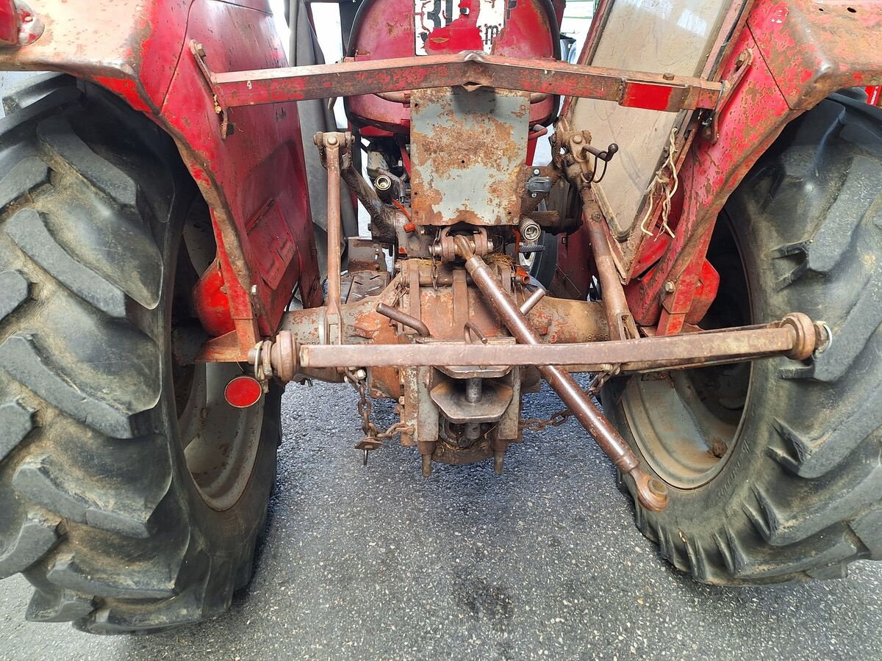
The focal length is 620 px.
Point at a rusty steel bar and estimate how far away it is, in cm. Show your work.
Position in the image: (457, 76)
Opposite edges: (203, 72), (722, 87)
Apparent size = √((722 − 203)² + (87 − 72)²) = 519 px
True size ≈ 88.0 cm
Depth = focal length × true size ÷ apparent size = 620 × 88.0 ÷ 519 = 105.1 cm
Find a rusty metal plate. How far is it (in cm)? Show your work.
Position in the image: (467, 154)
Opposite edges: (461, 221), (473, 91)
Apparent size = √((473 − 461)² + (221 − 91)²) = 131 px
True size ≈ 27.8 cm
Depth = focal length × true size ÷ apparent size = 620 × 27.8 ÷ 131 = 131.6 cm
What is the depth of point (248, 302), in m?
1.219
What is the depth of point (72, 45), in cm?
86.8
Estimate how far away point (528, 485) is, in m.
1.760
